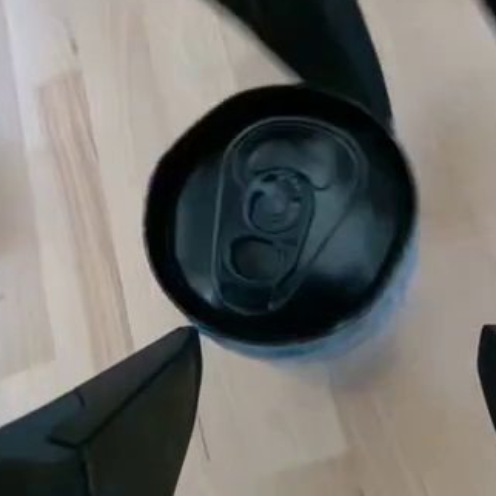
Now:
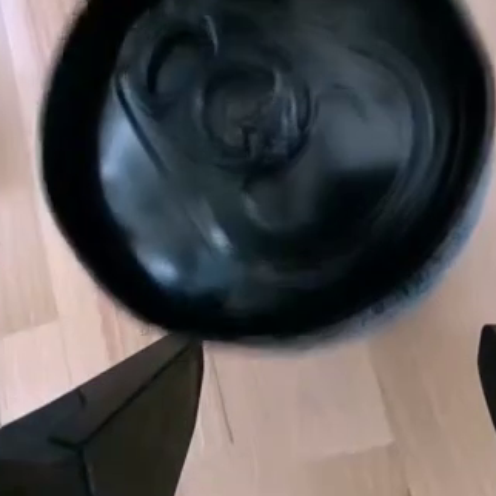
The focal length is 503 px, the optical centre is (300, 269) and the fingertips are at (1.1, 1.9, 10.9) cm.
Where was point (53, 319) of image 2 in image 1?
[50, 361]
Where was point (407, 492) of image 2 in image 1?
out of view
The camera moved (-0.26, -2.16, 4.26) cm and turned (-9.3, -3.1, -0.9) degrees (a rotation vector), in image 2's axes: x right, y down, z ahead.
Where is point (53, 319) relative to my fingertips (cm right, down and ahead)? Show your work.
Match in image 1: (50, 361)
Lens distortion: small
Without the rotation = (50, 361) rotated by (9.3, 3.1, 0.9) degrees = (86, 274)
Disparity in y = 274 - 319 = -45 px
Pixels from centre = 274 - 269 = 5 px
Depth = (focal length * move down - pixels from centre * move ahead) / disparity = (503 * (-2.16) - 5 * 4.26) / (-45) = (-1086.48 - 21.3) / (-45) = -1107.78 / (-45) = 24.6 cm
Right of the camera ≈ -12.3 cm
Down from the camera ≈ 2.5 cm
From the fingertips = (right, down, depth) - fingertips = (-12.3, 2.5, 24.6) - (1.1, 1.9, 10.9) = (-13.4, 0.6, 13.7) cm
Between the fingers? no
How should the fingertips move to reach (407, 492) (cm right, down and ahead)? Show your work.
Match in image 1: out of view, so can't triangulate
Estimated depth ≈ 19.3 cm
Right of the camera = (x - centre x) * depth / focal length = (407 - 300) * 19.3 / 503 = 4.1 cm
Down from the camera = (y - centre y) * depth / focal length = (492 - 269) * 19.3 / 503 = 8.6 cm
From the fingertips = (right, down, depth) - fingertips = (4.1, 8.6, 19.3) - (1.1, 1.9, 10.9) = (3.0, 6.7, 8.4) cm
Between the fingers? no
